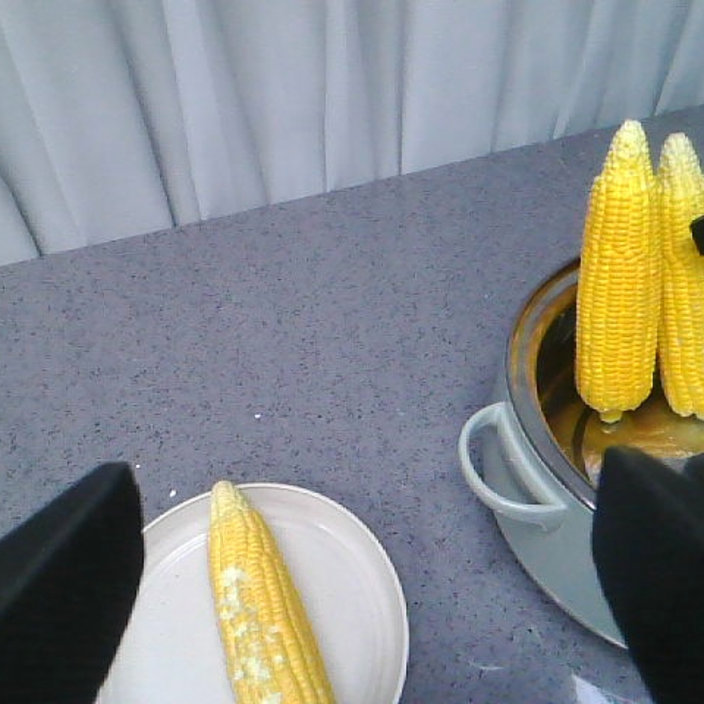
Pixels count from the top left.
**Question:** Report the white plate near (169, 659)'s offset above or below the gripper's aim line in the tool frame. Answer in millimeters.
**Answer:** Move the gripper 275 mm down.

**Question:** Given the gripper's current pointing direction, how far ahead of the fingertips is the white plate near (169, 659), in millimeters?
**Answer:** 231 mm ahead.

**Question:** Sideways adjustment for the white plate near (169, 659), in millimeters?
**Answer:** From here, 112 mm to the left.

